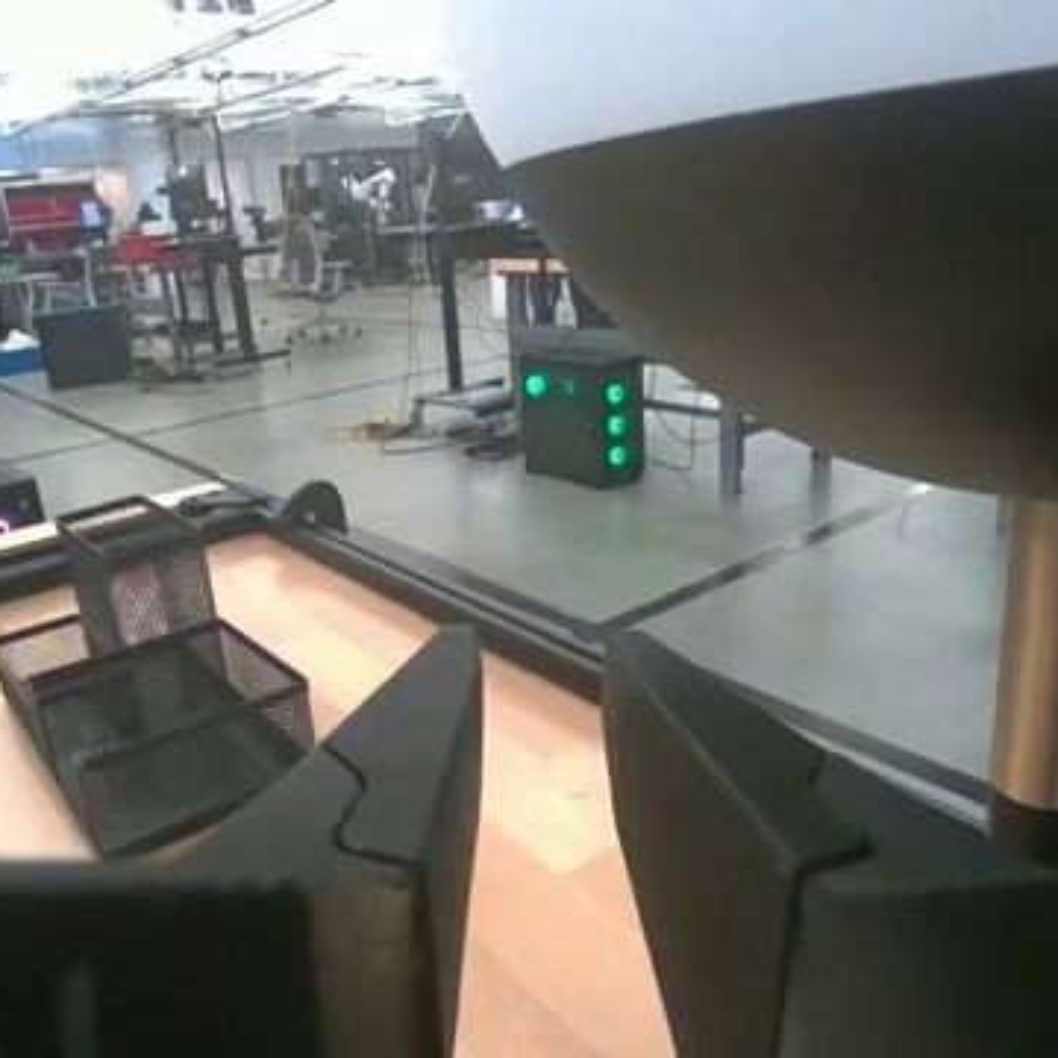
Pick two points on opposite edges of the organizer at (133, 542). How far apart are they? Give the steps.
True span ~ 7.1 cm
Edge pixels: (76, 586), (204, 552)
Span in pixels = sqrt((204 - 76)**2 + (586 - 552)**2) = 132 px
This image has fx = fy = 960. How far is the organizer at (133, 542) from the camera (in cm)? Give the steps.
Depth = focal length * true span / span in pixels = 960 * 7.1 / 132 = 51.6 cm
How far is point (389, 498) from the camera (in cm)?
368.5
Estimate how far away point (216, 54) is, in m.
4.769
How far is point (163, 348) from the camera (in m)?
5.060
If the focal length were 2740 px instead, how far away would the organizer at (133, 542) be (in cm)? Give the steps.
Depth = focal length * true span / span in pixels = 2740 * 7.1 / 132 = 147.4 cm
